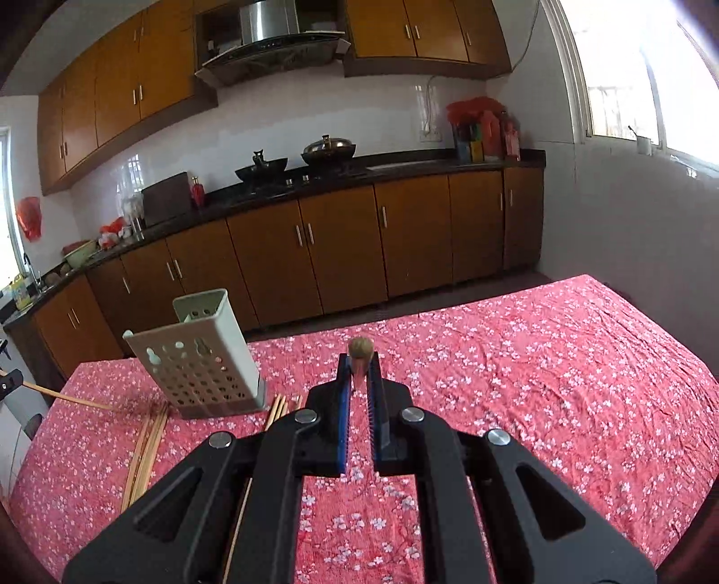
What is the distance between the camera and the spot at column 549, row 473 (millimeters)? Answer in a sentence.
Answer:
The spot at column 549, row 473 appears at a camera distance of 47mm.
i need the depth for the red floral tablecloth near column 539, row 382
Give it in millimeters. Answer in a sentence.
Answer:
The red floral tablecloth near column 539, row 382 lies at roughly 272mm from the camera.
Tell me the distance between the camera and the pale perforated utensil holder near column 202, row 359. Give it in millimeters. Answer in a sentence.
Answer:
The range from the camera to the pale perforated utensil holder near column 202, row 359 is 254mm.
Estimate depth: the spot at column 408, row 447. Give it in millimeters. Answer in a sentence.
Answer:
Looking through the camera, the spot at column 408, row 447 is about 70mm away.
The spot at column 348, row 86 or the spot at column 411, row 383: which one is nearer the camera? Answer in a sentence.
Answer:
Of the spot at column 348, row 86 and the spot at column 411, row 383, nearest the camera position is the spot at column 411, row 383.
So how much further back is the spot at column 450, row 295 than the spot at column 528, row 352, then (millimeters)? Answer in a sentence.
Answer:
The depth gap between the spot at column 528, row 352 and the farther spot at column 450, row 295 is 1315mm.
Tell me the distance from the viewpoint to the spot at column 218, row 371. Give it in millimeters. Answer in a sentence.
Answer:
Judging by eye, the spot at column 218, row 371 is 266mm from the camera.
